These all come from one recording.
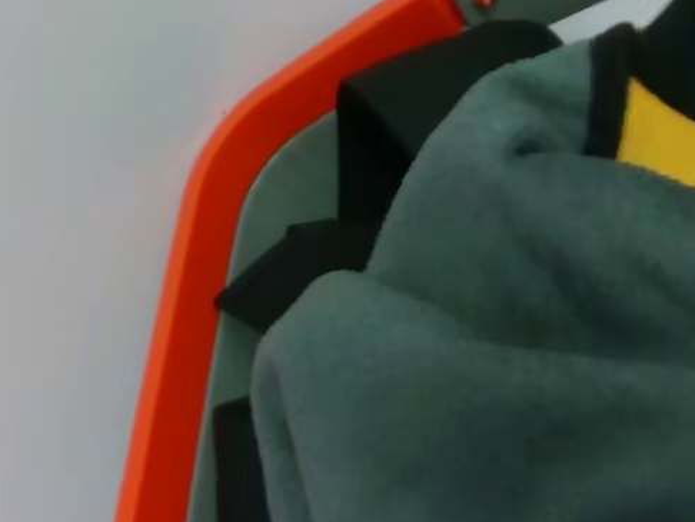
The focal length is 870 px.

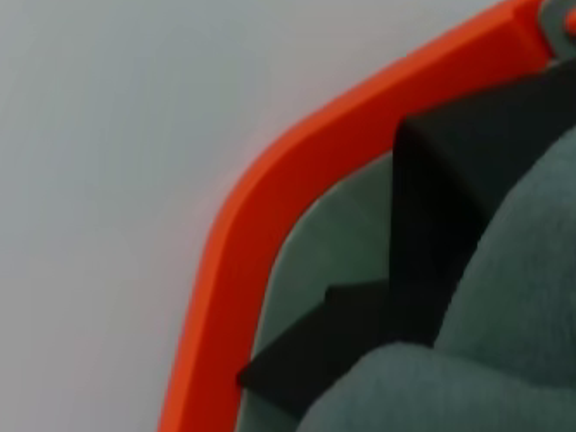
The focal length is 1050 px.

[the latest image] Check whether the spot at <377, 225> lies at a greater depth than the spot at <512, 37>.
yes
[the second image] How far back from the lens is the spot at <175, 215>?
Roughly 33.2 cm.
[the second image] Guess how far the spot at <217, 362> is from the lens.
31.7 cm, roughly.
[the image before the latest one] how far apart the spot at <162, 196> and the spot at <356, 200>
approx 7.6 cm
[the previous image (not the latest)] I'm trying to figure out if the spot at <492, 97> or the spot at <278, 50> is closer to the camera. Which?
I'd say the spot at <492, 97>.
